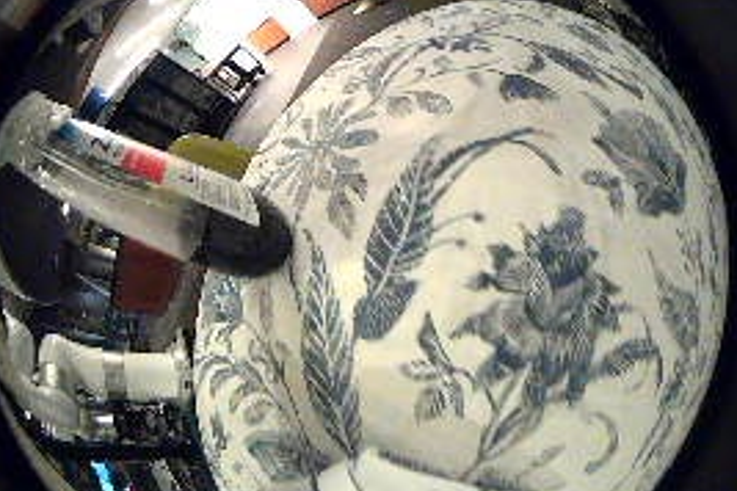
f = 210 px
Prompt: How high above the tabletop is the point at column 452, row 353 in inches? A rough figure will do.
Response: 0 in

